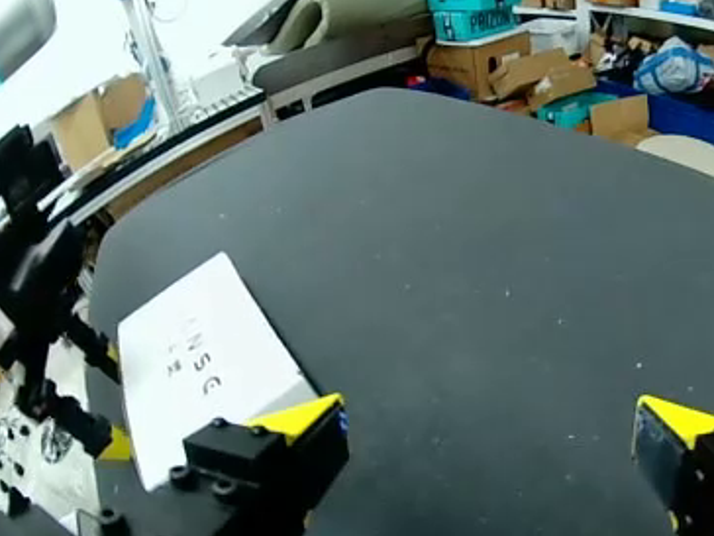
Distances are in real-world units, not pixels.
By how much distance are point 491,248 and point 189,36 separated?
2.248 m

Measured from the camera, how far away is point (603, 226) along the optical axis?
1.096ft

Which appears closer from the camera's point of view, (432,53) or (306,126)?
(306,126)

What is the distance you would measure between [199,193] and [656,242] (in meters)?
0.700

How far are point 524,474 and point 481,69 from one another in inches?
76.91

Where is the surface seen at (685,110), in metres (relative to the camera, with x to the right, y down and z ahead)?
(1.601, -0.809, 1.468)

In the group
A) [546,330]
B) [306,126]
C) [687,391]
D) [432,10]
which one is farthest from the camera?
[432,10]

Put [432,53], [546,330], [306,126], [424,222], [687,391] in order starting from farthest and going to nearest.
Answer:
[432,53] > [306,126] > [424,222] > [546,330] > [687,391]

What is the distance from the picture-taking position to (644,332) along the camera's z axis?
0.237m

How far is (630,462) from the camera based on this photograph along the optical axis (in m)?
0.178

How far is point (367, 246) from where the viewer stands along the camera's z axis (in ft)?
1.379

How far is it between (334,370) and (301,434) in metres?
0.224

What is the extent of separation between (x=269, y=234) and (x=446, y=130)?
31.3cm

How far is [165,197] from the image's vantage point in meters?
0.755

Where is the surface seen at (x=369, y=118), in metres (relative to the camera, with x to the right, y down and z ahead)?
(0.014, -0.276, 0.739)

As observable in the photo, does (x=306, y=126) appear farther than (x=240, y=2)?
No

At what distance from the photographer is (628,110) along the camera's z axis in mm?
1466

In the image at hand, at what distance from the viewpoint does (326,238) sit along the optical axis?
45.6cm

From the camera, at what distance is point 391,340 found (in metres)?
0.315

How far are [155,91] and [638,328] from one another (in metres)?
1.667

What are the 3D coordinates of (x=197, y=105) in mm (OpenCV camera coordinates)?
(-703, -632, 1526)

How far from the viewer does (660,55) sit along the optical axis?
1.558m

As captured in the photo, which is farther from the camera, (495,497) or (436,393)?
(436,393)
